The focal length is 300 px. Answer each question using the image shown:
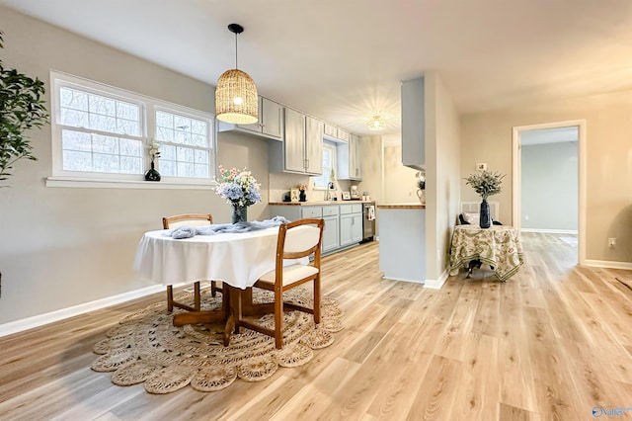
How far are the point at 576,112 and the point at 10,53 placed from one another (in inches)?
261

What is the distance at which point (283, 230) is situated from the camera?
6.43 feet

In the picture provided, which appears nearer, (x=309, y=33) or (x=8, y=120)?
(x=8, y=120)

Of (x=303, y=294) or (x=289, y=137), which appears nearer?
(x=303, y=294)

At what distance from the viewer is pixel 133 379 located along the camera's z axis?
5.62 ft

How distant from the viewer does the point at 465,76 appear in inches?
143

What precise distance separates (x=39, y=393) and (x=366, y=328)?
205cm

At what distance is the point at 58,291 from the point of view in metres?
2.64

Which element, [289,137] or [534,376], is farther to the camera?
[289,137]

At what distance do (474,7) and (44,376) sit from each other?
383 centimetres

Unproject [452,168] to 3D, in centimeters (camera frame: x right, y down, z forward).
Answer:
(204, -62, 446)

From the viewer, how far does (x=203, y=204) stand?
154 inches

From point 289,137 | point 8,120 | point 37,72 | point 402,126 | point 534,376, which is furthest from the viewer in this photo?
point 289,137

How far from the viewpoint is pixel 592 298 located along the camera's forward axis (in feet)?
9.85

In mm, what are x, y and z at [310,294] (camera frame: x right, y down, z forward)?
(-60, 917, 3299)

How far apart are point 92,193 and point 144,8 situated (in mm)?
1694

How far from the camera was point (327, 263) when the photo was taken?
480cm

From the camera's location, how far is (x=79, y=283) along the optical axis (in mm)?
2773

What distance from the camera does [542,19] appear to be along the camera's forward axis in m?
2.47

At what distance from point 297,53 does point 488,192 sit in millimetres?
2833

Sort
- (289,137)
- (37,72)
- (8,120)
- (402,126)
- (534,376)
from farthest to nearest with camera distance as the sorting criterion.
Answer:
(289,137), (402,126), (37,72), (8,120), (534,376)

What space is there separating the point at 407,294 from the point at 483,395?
1.68 m

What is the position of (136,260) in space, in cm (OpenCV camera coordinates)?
(-131, 36, 219)
